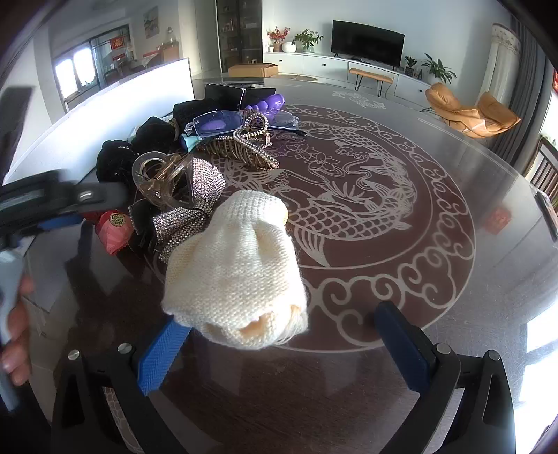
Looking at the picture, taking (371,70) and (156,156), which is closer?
(156,156)

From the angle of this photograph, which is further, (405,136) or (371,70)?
(371,70)

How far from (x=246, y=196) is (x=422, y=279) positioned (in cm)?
12.7

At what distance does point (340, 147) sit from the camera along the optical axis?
216 mm

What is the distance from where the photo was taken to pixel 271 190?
17.1 centimetres

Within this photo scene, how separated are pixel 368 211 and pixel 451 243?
81mm

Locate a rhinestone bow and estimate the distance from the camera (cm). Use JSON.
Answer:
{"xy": [195, 206], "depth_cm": 13.3}

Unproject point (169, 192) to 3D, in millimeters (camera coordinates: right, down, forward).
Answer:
(-72, -29, 120)

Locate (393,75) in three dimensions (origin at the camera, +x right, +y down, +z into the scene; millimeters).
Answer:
(1349, -1982, 1779)

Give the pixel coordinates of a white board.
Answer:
(105, 115)

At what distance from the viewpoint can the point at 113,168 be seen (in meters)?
0.155

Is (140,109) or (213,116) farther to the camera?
(140,109)

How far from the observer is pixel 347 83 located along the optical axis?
7.070ft

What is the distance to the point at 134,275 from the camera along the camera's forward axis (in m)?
0.124

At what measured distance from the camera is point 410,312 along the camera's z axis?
0.360ft

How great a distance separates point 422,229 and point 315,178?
0.335ft

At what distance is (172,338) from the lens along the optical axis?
3.11 inches

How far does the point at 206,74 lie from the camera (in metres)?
2.893

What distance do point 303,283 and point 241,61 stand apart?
3858mm
